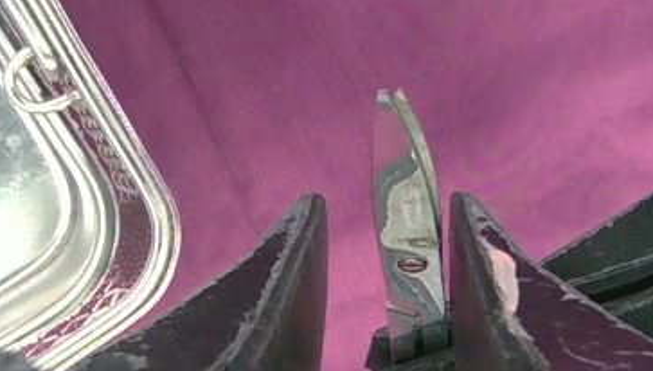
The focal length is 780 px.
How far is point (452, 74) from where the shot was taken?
318mm

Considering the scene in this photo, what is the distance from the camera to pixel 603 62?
0.349 m

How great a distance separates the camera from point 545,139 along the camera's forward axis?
340 millimetres

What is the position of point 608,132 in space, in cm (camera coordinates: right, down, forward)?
(13.3, -2.5, 35.4)

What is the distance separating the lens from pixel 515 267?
0.104m

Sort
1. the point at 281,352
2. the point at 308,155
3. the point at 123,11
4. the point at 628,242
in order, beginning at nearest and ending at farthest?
1. the point at 281,352
2. the point at 628,242
3. the point at 123,11
4. the point at 308,155

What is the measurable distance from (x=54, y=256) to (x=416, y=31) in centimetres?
15.7

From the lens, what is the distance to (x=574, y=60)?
13.49 inches

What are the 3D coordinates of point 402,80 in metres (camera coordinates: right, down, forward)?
(0.031, -0.042, 0.309)

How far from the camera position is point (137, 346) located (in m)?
0.084

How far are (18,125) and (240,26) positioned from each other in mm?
81

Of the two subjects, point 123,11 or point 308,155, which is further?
point 308,155

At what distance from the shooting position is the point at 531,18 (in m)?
0.331

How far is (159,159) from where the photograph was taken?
0.904ft

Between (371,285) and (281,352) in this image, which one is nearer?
(281,352)

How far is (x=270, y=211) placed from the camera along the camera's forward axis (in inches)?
11.56

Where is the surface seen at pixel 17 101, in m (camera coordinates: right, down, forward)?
(-0.078, -0.022, 0.203)

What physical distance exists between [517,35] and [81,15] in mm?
177

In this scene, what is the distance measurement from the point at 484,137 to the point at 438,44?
4.5 centimetres

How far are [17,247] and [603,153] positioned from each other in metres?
0.249

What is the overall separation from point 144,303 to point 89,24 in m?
0.102

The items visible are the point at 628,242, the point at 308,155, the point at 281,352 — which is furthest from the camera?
the point at 308,155
